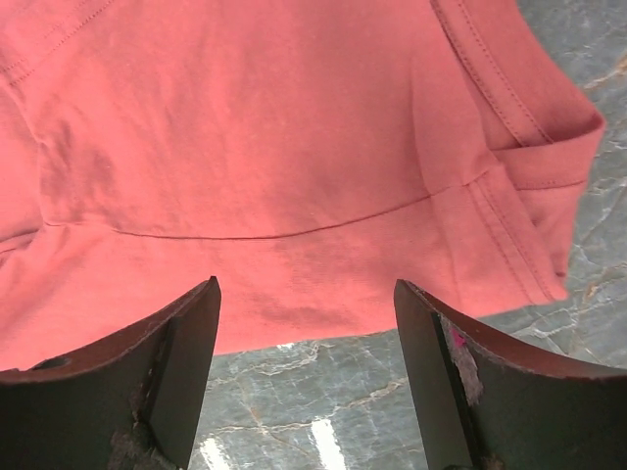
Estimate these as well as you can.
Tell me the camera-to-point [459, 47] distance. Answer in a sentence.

Point [459, 47] sits 0.164m from the camera.

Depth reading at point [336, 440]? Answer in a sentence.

The z-distance from the camera to point [336, 440] is 0.230m.

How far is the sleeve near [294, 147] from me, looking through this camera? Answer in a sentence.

The range from the camera to the sleeve near [294, 147] is 0.186m.

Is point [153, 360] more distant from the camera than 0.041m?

Yes

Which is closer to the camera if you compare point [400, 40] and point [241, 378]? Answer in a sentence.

Of the two, point [400, 40] and point [241, 378], the one nearest the camera is point [400, 40].

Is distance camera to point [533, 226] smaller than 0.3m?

Yes

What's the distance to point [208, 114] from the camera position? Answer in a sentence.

The z-distance from the camera to point [208, 114] is 0.187m.

